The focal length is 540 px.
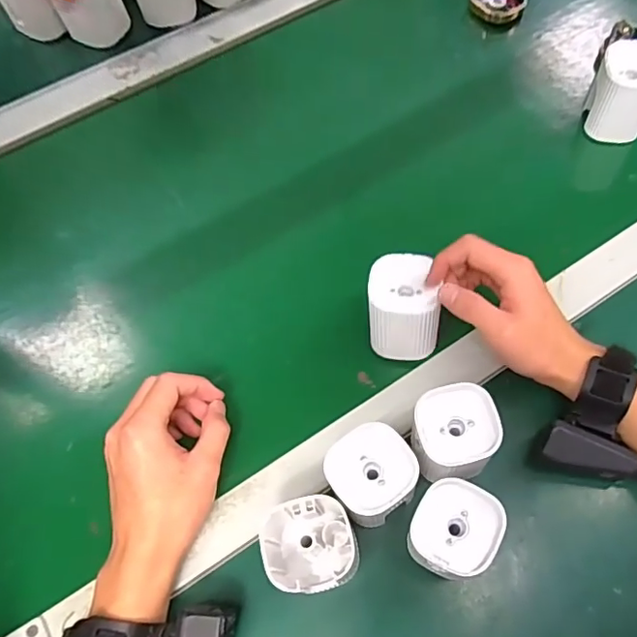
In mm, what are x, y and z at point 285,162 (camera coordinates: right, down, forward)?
(-33, -179, 695)

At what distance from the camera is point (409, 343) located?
0.421 metres

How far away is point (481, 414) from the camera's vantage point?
0.347m

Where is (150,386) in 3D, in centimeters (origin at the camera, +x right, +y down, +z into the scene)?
(-10.9, 4.8, 38.0)

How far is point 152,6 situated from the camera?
0.648 metres

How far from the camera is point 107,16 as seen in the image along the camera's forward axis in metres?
0.651

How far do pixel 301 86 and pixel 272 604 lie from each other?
557 millimetres

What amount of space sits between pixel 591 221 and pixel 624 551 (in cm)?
29.6

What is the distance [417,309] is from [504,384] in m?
0.095

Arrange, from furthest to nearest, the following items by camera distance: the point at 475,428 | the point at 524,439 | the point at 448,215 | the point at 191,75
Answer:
the point at 191,75, the point at 448,215, the point at 524,439, the point at 475,428

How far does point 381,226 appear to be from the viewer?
0.519 metres

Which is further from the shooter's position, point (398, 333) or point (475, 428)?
point (398, 333)

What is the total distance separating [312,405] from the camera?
0.442 m

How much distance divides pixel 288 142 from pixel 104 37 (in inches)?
8.06

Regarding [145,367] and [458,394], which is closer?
[458,394]

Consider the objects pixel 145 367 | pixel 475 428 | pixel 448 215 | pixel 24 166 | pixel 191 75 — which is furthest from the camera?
pixel 191 75

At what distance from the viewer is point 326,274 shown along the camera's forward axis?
1.612 ft

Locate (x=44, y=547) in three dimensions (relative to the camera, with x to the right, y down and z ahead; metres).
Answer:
(-0.197, 0.169, 0.410)

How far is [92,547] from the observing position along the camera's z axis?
406mm

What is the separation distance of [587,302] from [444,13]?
0.400 meters

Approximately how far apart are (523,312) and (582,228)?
181 millimetres

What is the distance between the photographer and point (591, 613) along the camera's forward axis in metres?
0.328

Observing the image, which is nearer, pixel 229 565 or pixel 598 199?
pixel 229 565
